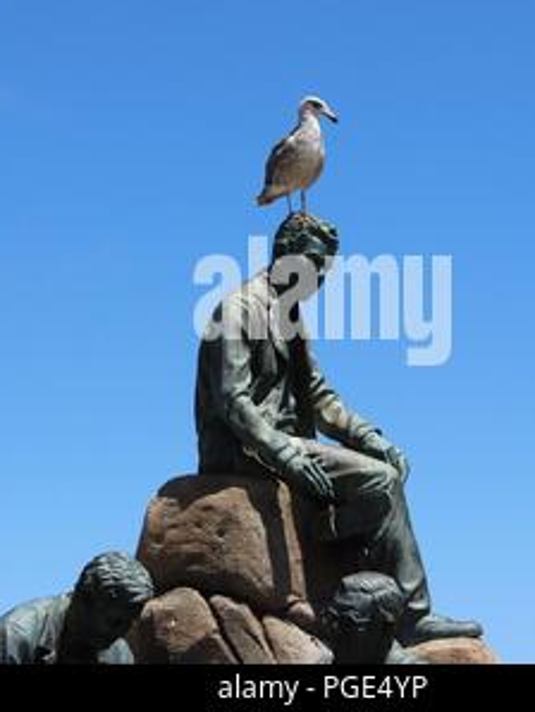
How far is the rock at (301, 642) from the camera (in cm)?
1203.9
